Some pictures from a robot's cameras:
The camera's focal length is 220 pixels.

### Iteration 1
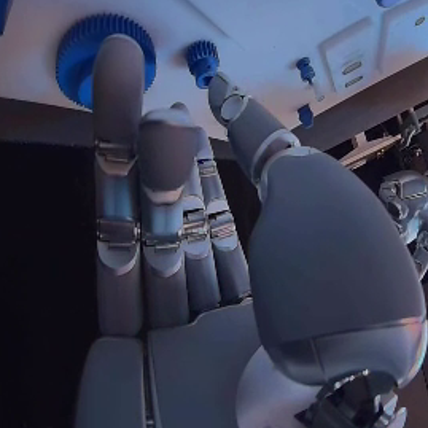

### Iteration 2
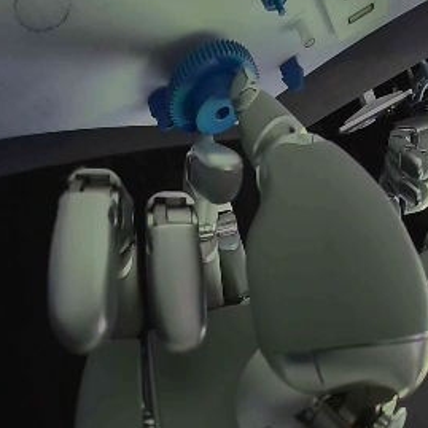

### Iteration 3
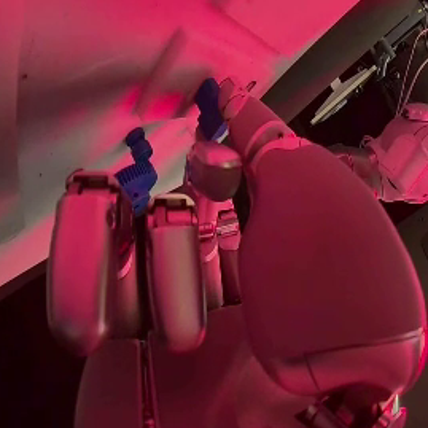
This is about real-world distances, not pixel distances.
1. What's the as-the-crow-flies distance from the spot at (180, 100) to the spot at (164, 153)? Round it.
7 cm
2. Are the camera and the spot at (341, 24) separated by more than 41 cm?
no
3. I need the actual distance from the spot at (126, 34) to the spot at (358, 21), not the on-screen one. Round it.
29 cm
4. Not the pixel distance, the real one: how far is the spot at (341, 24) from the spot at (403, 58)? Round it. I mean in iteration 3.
132 cm
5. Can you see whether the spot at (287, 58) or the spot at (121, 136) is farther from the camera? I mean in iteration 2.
the spot at (121, 136)
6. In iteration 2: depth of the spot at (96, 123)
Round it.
14 cm
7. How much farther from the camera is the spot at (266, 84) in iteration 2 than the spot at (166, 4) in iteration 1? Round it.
13 cm
